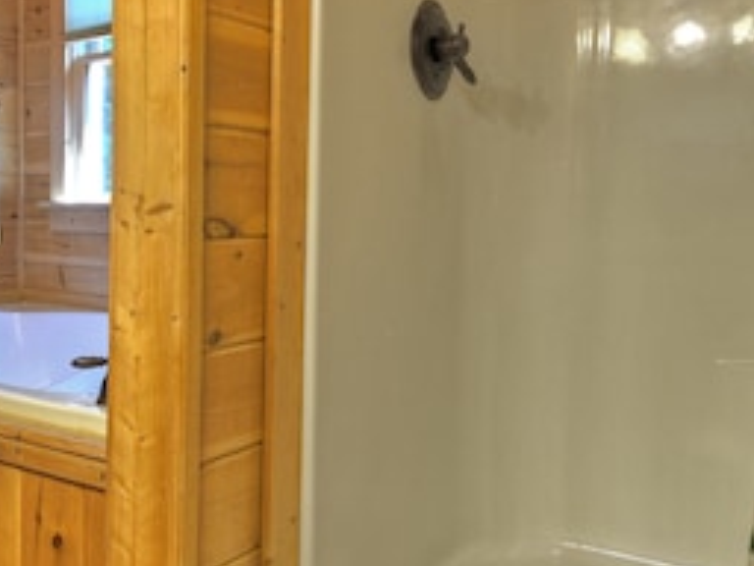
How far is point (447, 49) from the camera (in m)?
1.688
